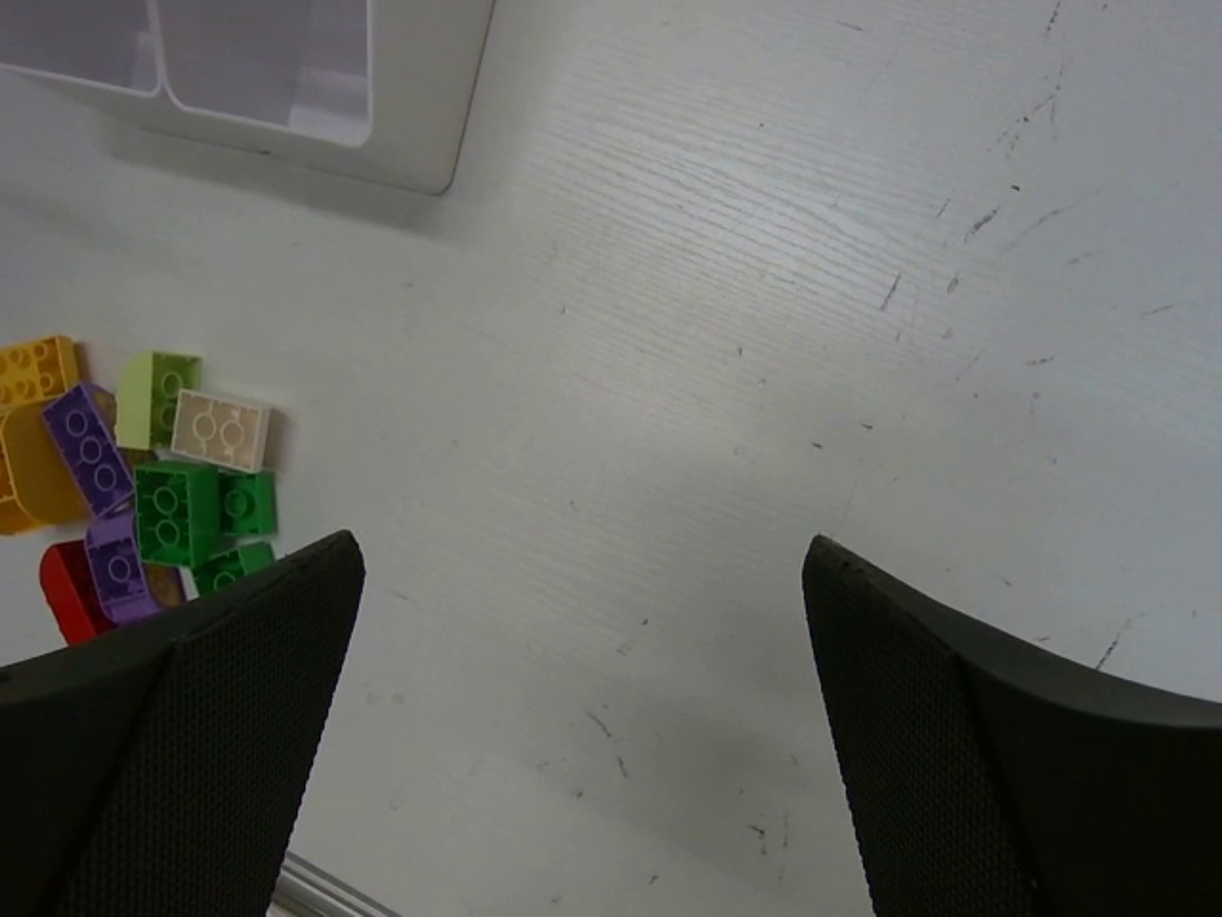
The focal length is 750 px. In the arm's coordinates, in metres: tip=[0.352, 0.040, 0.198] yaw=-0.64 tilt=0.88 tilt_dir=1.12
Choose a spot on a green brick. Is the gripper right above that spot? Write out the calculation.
Green brick: at (176, 491)
Going straight down, the gripper lands at: (690, 494)
Offset right in the image ~ -0.239 m
Offset up in the image ~ -0.002 m
Image right, in the arm's axes = (cos(yaw), sin(yaw)) = (cos(-0.64), sin(-0.64)) = (0.802, -0.597)
Image up, in the arm's axes = (-sin(yaw), cos(yaw)) = (0.597, 0.802)
Move = offset right * image right + offset up * image up = -0.239 * (0.802, -0.597) + (-0.002) * (0.597, 0.802) = (-0.193, 0.141) m
New position = tip + move = (0.352, 0.040) + (-0.193, 0.141) = (0.159, 0.181) m
Distance to move = sqrt((-0.193)**2 + 0.141**2) = 0.239 m
Lined up (within 0.02 m)? 0.239 >= 0.02, so no
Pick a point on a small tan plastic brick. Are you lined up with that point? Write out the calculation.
Small tan plastic brick: at (218, 430)
Going straight down, the gripper lands at: (690, 494)
Offset right in the image ~ -0.228 m
Offset up in the image ~ 0.028 m
Image right, in the arm's axes = (cos(yaw), sin(yaw)) = (cos(-0.64), sin(-0.64)) = (0.802, -0.597)
Image up, in the arm's axes = (-sin(yaw), cos(yaw)) = (0.597, 0.802)
Move = offset right * image right + offset up * image up = -0.228 * (0.802, -0.597) + 0.028 * (0.597, 0.802) = (-0.166, 0.159) m
New position = tip + move = (0.352, 0.040) + (-0.166, 0.159) = (0.186, 0.199) m
Distance to move = sqrt((-0.166)**2 + 0.159**2) = 0.230 m
Lined up (within 0.02 m)? 0.230 >= 0.02, so no
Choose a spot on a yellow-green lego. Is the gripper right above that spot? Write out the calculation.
Yellow-green lego: at (155, 377)
Going straight down, the gripper lands at: (690, 494)
Offset right in the image ~ -0.257 m
Offset up in the image ~ 0.053 m
Image right, in the arm's axes = (cos(yaw), sin(yaw)) = (cos(-0.64), sin(-0.64)) = (0.802, -0.597)
Image up, in the arm's axes = (-sin(yaw), cos(yaw)) = (0.597, 0.802)
Move = offset right * image right + offset up * image up = -0.257 * (0.802, -0.597) + 0.053 * (0.597, 0.802) = (-0.174, 0.196) m
New position = tip + move = (0.352, 0.040) + (-0.174, 0.196) = (0.178, 0.236) m
Distance to move = sqrt((-0.174)**2 + 0.196**2) = 0.262 m
Lined up (within 0.02 m)? 0.262 >= 0.02, so no
